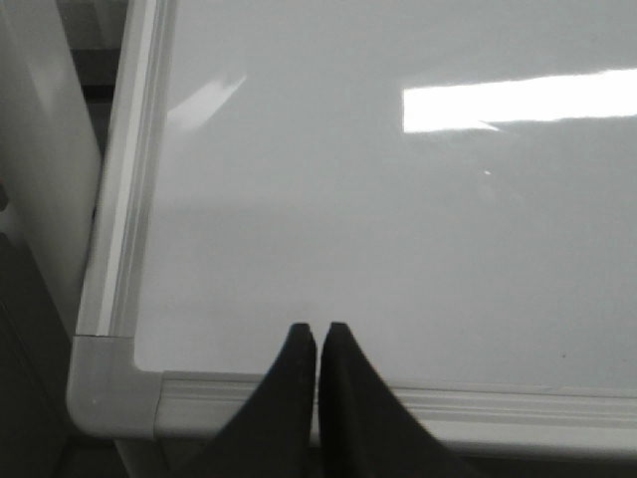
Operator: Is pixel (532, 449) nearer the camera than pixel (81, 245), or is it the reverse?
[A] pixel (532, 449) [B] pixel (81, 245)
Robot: [A] pixel (532, 449)
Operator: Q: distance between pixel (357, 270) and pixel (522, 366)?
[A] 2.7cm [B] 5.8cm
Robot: [B] 5.8cm
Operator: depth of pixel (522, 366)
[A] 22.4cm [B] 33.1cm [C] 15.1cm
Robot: [C] 15.1cm
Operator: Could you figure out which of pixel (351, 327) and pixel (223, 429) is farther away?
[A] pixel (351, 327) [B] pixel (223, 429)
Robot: [A] pixel (351, 327)
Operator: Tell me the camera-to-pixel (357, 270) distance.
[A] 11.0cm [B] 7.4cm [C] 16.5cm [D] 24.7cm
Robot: [C] 16.5cm
